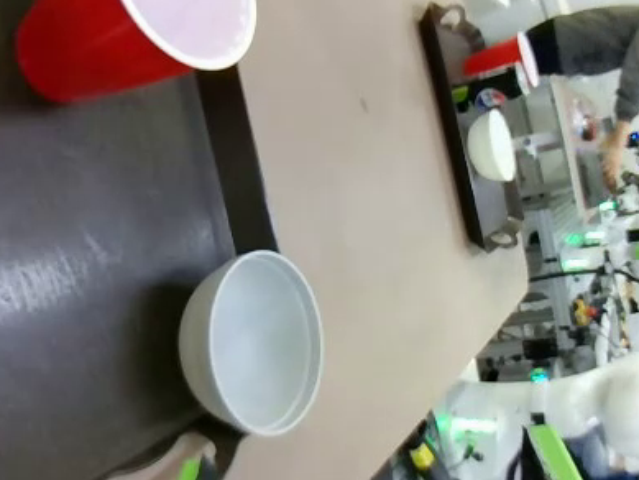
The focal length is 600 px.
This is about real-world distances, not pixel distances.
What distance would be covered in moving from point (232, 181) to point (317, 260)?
13.1 centimetres

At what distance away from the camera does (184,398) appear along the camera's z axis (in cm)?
37.3

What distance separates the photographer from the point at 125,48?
24.2 centimetres

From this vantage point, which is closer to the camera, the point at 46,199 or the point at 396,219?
the point at 46,199

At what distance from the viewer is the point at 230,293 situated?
15.51 inches

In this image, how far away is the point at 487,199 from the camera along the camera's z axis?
94.8 cm

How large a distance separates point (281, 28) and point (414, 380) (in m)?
0.413

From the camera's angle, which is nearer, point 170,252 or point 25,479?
point 25,479

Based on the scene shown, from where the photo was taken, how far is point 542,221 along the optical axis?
3276 mm

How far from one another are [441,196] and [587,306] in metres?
2.539

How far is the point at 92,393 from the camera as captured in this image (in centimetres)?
31.4

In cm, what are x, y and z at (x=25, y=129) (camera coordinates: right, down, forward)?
(-16.1, -6.0, 29.5)

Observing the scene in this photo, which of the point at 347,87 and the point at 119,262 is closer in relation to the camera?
the point at 119,262

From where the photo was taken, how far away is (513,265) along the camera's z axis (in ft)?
3.880

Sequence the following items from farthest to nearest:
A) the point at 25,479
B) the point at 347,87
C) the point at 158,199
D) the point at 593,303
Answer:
the point at 593,303 → the point at 347,87 → the point at 158,199 → the point at 25,479

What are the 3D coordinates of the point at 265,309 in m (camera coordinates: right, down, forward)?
(-0.038, 0.049, 0.414)

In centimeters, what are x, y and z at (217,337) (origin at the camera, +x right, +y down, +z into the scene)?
(-6.7, 6.4, 38.6)

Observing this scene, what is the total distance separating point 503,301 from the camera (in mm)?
1075

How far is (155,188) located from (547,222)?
10.553 feet

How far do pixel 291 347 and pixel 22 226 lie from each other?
20.6cm

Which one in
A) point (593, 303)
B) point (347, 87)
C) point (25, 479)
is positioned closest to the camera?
point (25, 479)

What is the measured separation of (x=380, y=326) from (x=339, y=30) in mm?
330

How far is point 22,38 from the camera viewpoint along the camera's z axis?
28.1cm
